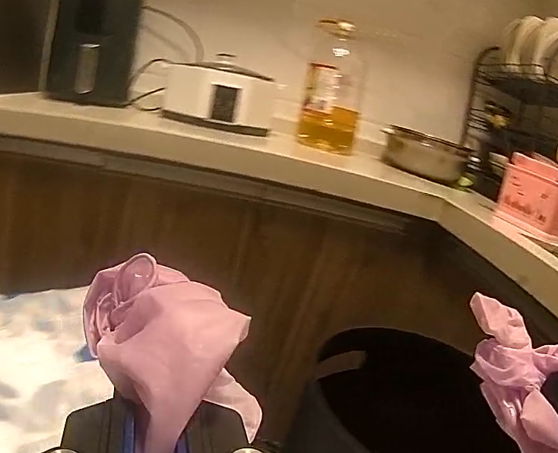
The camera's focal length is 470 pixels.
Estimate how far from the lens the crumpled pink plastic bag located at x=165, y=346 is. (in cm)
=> Approximately 9.1cm.
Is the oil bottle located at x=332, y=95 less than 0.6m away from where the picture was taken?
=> No.
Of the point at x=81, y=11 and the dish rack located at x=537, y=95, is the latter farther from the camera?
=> Yes.
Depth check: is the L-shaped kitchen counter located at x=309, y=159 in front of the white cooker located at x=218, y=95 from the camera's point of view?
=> Yes.
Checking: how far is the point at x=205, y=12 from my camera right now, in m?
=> Approximately 1.255m.
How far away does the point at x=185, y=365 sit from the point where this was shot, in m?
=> Approximately 0.089m.
